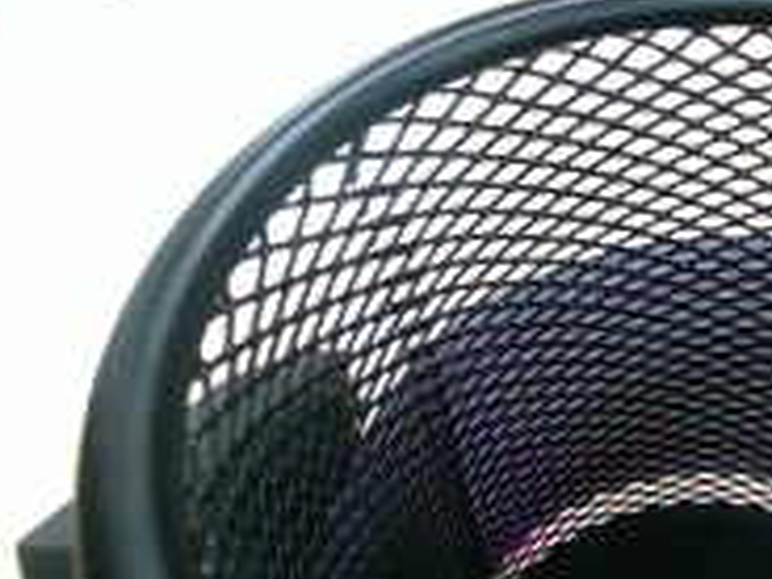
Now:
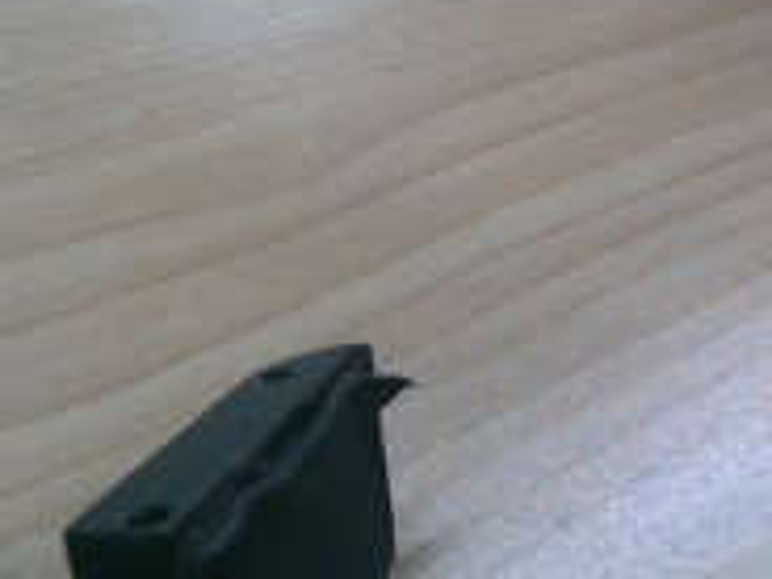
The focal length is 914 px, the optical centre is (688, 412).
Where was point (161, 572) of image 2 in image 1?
on the gripper
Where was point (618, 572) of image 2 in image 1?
out of view
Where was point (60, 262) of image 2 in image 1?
out of view
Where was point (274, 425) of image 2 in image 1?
on the gripper
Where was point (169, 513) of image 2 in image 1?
on the gripper
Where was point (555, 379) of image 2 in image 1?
out of view
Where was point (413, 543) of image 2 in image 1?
out of view
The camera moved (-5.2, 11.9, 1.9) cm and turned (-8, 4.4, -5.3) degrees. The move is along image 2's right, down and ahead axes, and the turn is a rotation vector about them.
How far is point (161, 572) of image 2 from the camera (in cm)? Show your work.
In image 1: it moves with the camera, so can't triangulate
Depth by eye: about 6.3 cm
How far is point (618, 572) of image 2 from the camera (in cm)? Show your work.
In image 1: out of view, so can't triangulate
Depth by eye: about 11.3 cm
